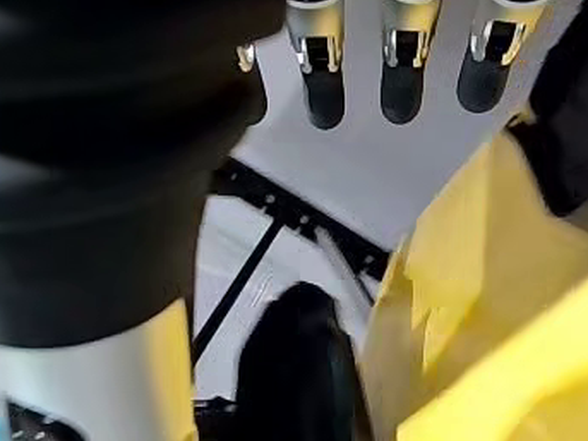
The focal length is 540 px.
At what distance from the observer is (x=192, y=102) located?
0.206 feet

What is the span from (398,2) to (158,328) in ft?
0.399

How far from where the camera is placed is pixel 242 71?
0.229 feet

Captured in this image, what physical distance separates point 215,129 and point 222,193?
2.453 ft

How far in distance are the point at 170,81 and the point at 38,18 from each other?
0.044ft

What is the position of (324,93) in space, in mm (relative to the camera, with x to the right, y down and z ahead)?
(11, -45, 191)

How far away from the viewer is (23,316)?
74 mm

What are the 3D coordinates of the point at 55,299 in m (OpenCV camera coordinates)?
(-0.029, 0.010, 0.073)

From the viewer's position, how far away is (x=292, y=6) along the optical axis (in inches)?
6.05

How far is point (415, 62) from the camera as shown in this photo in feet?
0.589

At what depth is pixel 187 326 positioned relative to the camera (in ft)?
0.299

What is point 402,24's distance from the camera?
16.6cm

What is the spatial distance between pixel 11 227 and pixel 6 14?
24 millimetres

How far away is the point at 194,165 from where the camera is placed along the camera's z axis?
0.065 metres

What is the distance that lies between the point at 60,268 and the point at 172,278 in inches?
0.55

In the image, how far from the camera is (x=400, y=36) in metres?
0.171

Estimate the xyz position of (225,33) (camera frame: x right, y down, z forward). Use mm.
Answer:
(-7, -20, 60)
